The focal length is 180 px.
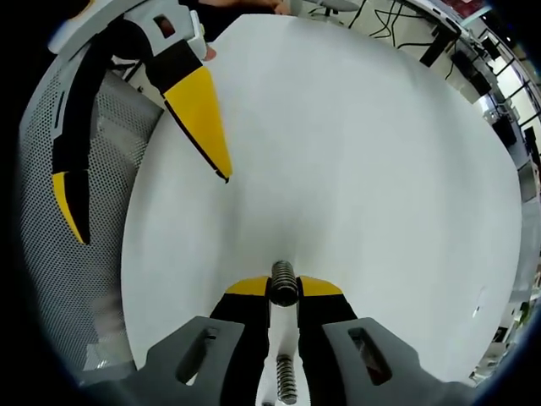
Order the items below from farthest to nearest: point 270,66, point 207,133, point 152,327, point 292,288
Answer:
point 270,66, point 152,327, point 292,288, point 207,133

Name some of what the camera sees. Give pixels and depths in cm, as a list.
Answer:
- spring [283, 284]: 9.4 cm

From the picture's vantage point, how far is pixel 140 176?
147 mm

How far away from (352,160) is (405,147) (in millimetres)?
77

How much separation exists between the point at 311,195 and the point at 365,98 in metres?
0.139

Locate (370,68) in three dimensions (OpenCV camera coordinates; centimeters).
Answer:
(13.4, -19.0, 17.9)

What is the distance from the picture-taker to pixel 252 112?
0.159 meters

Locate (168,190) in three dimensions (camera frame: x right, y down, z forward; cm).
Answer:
(-10.1, -0.9, 14.4)

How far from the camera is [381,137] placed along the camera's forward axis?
15.7 centimetres

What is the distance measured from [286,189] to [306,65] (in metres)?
0.162

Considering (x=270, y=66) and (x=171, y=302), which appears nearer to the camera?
(x=171, y=302)

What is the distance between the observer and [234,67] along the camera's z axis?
17.2 cm

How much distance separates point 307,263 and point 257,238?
45mm

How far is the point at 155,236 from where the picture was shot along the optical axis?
0.448 feet

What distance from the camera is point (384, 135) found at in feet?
0.517

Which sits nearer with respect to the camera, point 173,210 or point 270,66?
point 173,210

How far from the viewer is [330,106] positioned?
16.2cm

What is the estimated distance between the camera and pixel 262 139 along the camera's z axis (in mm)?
153
